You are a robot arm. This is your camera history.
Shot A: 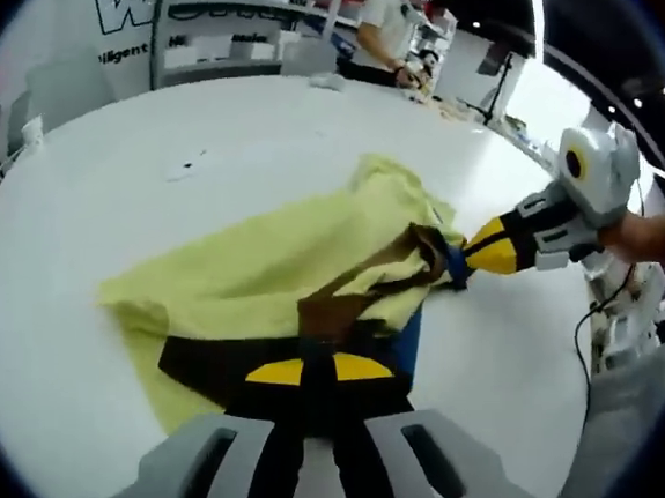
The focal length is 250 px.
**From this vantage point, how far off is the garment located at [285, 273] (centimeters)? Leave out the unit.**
16.1

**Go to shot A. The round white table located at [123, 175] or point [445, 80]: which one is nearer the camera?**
round white table located at [123, 175]

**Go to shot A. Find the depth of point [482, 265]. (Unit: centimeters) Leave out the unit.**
18.3

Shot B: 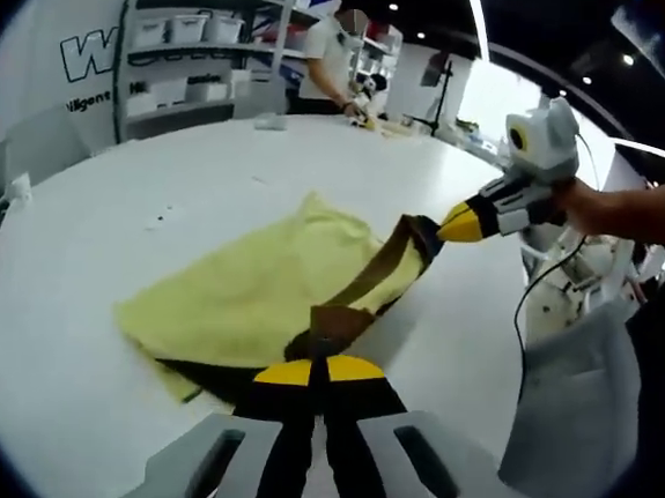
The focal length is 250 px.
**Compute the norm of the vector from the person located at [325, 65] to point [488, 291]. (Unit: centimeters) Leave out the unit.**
145.0

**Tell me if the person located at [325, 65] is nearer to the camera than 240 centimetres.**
Yes.

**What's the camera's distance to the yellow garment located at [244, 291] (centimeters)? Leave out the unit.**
25.5

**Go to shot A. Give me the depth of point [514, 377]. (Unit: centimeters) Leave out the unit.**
15.6

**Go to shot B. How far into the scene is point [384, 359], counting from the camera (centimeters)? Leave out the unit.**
24.2

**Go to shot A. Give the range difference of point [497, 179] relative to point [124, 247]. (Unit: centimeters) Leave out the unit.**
34.3

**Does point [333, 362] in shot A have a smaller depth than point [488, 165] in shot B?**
Yes.

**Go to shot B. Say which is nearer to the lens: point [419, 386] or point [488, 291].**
point [419, 386]

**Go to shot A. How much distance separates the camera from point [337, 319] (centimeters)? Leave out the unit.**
12.5

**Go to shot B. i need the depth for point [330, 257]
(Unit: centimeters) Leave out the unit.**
33.0

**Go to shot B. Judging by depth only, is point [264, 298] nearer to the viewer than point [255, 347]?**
No.

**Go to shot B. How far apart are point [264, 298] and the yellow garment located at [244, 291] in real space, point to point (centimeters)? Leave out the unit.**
2.3

